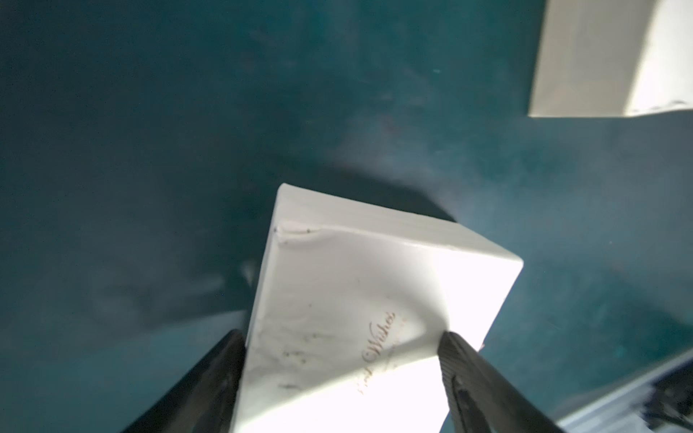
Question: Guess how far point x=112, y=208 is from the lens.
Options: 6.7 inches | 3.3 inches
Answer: 3.3 inches

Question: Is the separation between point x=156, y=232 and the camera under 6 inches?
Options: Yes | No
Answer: Yes

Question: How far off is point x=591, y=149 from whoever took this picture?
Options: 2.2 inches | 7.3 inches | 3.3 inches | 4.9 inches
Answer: 4.9 inches

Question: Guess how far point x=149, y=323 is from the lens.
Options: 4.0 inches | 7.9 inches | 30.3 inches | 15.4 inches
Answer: 4.0 inches

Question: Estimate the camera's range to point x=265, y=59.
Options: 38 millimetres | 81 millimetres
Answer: 81 millimetres

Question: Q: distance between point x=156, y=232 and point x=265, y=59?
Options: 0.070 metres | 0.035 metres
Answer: 0.070 metres

